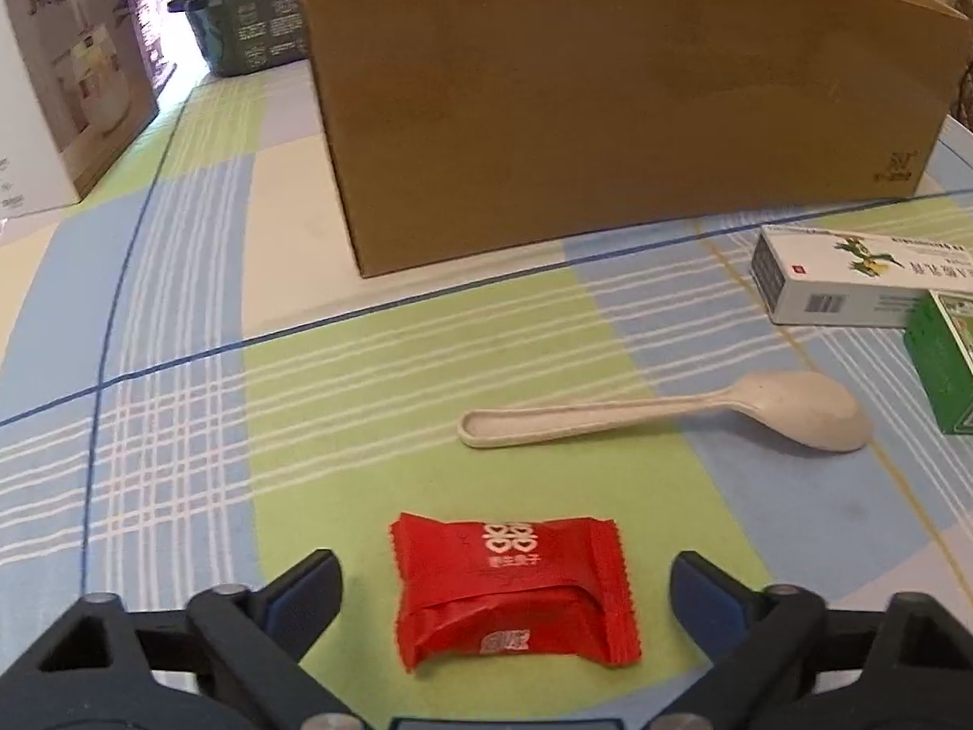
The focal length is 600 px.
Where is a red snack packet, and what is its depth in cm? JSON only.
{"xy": [486, 589], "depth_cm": 14.6}
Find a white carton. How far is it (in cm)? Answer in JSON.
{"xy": [840, 279], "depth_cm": 21.4}
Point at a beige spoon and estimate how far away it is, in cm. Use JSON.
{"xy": [809, 408], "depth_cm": 18.5}
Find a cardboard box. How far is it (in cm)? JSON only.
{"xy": [526, 73], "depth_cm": 18.8}
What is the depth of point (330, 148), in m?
0.19
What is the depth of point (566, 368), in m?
0.22
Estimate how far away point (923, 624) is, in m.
0.08
